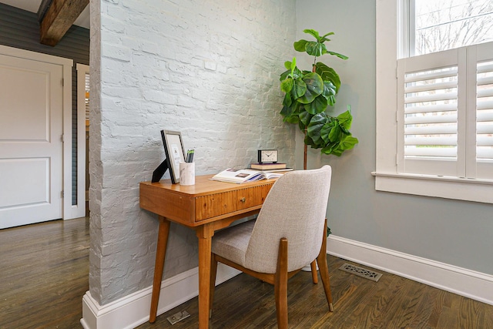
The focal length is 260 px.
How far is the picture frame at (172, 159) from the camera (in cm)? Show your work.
Endpoints: (168, 130), (178, 182)
Physical size ≈ 29.8 cm
Size in the image = √((178 - 168)² + (182 - 130)²) = 53 px
Depth = focal length × physical size / size in the image = 260 × 29.8 / 53 = 146.2 cm
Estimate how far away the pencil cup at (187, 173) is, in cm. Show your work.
Endpoints: (187, 162), (187, 185)
Physical size ≈ 12.3 cm
Size in the image = 185 - 162 = 23 px
Depth = focal length × physical size / size in the image = 260 × 12.3 / 23 = 139.0 cm
